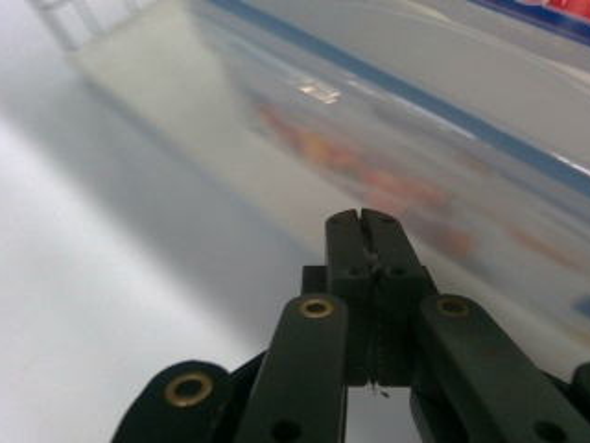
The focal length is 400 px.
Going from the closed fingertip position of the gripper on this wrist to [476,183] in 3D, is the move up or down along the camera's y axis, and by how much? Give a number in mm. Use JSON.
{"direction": "up", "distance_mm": 23}

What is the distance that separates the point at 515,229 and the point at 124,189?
0.171 meters

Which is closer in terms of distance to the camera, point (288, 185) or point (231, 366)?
point (231, 366)

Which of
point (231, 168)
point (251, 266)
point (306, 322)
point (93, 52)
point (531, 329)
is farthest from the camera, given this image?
point (93, 52)

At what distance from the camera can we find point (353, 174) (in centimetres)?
17.9

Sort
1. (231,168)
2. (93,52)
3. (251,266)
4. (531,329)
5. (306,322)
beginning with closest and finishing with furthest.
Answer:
(306,322) → (531,329) → (251,266) → (231,168) → (93,52)

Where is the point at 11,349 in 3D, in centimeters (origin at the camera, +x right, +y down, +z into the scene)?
(-10.6, 4.8, 15.8)

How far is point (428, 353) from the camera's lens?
6.6 cm

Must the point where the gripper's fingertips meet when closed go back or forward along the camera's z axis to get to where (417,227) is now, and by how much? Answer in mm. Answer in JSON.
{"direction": "forward", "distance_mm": 52}

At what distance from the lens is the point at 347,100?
198 millimetres

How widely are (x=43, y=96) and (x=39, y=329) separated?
0.127 m

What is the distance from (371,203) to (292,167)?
0.040 meters

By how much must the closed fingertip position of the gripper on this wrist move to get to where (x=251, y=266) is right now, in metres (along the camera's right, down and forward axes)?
(-0.035, 0.012, 0.052)

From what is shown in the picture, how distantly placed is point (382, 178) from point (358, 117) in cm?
3.6

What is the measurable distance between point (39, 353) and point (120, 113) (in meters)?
0.117

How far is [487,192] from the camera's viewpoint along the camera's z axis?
167 millimetres

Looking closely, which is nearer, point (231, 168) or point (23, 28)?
point (231, 168)

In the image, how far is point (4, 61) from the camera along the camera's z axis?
23.5 centimetres

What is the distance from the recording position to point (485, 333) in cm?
6.3

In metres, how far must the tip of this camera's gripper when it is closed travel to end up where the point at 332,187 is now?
0.069

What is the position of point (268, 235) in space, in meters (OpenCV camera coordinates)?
(-0.011, 0.006, 0.169)

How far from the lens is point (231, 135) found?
0.641 feet

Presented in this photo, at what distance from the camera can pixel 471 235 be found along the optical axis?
0.159 metres

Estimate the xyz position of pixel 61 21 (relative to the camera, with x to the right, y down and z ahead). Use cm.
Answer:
(-13.8, -11.9, 24.9)

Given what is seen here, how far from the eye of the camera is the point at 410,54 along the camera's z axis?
0.211m

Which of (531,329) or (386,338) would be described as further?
(531,329)

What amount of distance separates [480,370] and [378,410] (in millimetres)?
87
